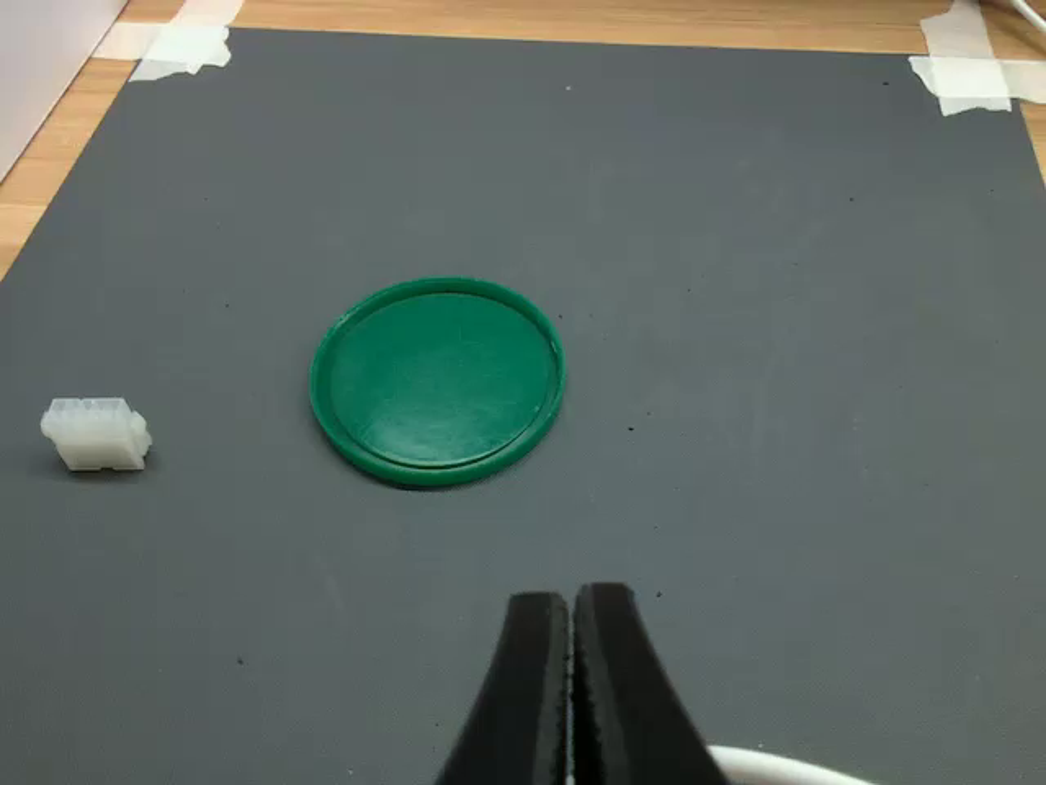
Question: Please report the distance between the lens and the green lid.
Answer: 33.4 cm

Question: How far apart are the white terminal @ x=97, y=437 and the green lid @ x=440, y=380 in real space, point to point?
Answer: 10.8 cm

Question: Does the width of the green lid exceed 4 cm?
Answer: Yep

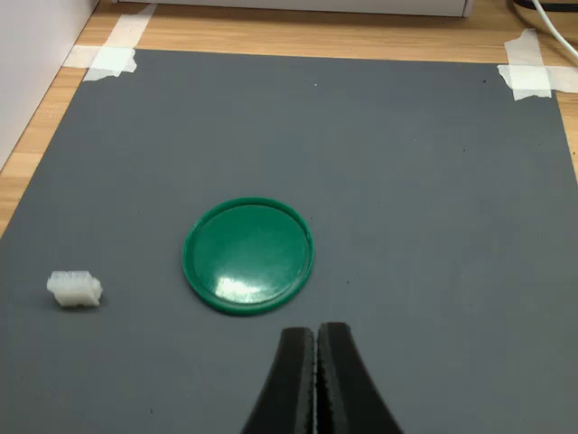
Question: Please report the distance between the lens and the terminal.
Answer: 33.3 cm

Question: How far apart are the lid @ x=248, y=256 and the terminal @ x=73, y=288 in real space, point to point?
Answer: 10.8 cm

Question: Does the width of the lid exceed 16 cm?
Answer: Nope

